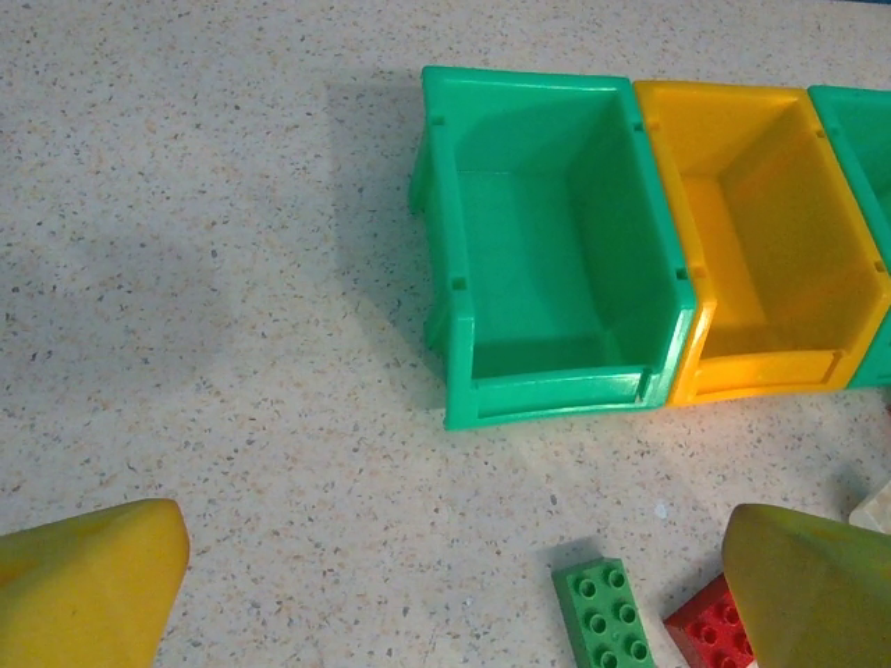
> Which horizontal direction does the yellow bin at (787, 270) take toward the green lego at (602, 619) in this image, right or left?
left
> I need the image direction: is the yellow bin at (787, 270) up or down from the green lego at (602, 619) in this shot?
up
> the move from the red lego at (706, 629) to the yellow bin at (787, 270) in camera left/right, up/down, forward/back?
right 8.9cm, up 18.7cm, forward 7.8cm
